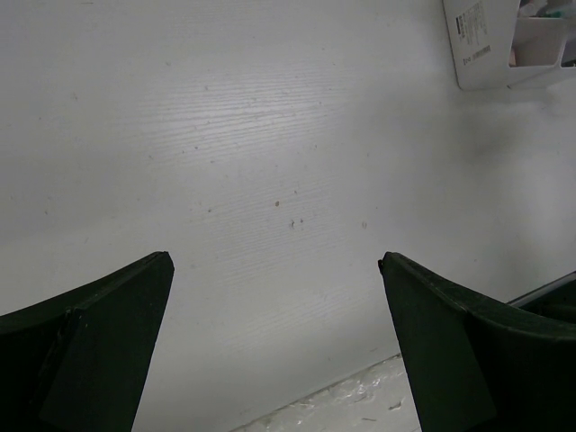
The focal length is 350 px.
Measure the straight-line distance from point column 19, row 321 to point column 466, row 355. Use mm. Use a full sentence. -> The estimated distance from point column 466, row 355 to point column 19, row 321 is 100 mm.
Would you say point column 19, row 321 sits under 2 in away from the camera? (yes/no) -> no
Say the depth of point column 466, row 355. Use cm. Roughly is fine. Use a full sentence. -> Relative to the camera, point column 466, row 355 sits at a depth of 8 cm.
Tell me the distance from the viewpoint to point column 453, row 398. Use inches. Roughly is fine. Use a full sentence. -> Point column 453, row 398 has a depth from the camera of 3 in.
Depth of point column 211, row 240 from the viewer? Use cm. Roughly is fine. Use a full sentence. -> The camera is separated from point column 211, row 240 by 34 cm.
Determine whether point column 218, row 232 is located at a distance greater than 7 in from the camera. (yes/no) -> yes
